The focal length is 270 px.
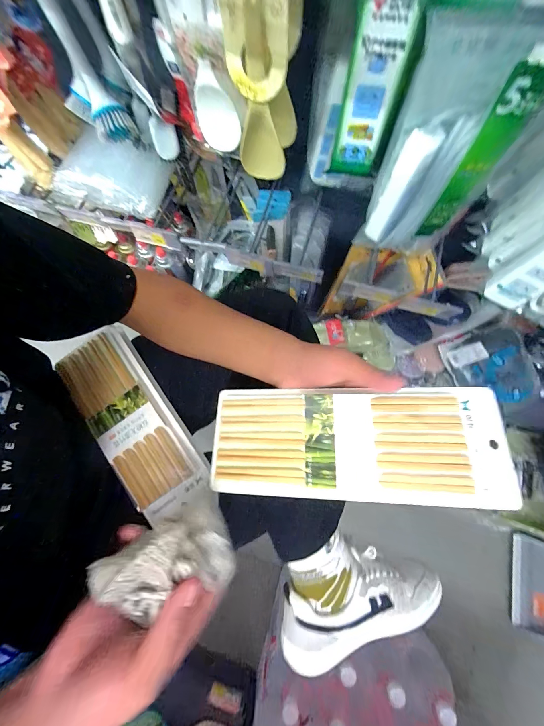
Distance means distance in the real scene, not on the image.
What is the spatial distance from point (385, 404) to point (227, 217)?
0.73 m

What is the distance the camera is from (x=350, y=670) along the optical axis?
1.789 feet

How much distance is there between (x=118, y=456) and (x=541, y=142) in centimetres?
75.0

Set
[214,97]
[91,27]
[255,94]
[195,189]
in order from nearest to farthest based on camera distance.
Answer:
[255,94]
[214,97]
[91,27]
[195,189]

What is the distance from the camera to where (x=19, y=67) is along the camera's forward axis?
0.49m

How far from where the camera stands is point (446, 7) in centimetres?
24.4

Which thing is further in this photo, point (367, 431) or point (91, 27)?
point (91, 27)

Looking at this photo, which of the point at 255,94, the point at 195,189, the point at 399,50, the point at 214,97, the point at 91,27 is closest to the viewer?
the point at 399,50

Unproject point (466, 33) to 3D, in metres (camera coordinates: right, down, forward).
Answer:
(0.189, -0.319, 0.264)

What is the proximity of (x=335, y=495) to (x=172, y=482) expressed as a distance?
22.2 centimetres

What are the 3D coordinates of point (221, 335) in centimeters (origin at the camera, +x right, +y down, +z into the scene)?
(-6.1, -3.3, 33.1)

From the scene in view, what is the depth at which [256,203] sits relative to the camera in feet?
2.23

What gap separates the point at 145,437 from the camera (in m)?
0.37

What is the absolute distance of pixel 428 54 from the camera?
0.931 feet

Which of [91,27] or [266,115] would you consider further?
[91,27]

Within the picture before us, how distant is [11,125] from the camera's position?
20.05 inches

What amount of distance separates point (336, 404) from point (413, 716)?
29.72 inches

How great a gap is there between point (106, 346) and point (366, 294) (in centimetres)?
46.1

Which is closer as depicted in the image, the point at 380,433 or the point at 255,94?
the point at 380,433

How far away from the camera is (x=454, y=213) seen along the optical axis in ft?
1.36

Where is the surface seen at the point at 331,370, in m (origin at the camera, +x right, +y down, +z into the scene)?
(0.060, 0.008, 0.277)

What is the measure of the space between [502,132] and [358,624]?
65.5cm

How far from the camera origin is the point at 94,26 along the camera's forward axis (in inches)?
16.64
